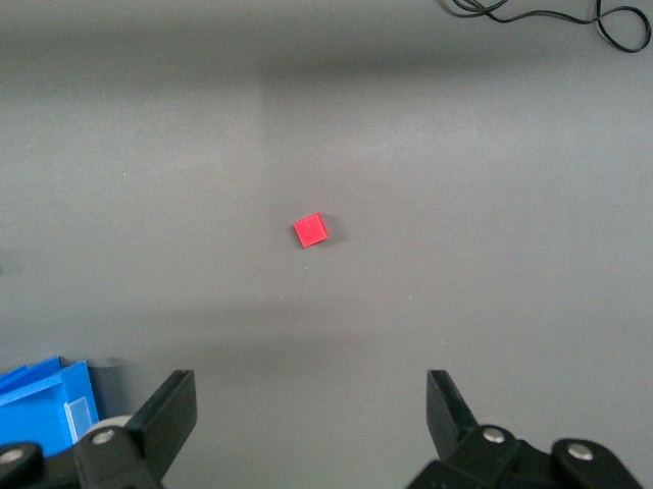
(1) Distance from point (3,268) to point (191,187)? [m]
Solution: Roughly 0.326 metres
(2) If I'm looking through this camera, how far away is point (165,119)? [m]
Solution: Roughly 0.563 metres
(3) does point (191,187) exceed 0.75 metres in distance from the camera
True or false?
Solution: False
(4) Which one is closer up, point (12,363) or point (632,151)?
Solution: Point (632,151)
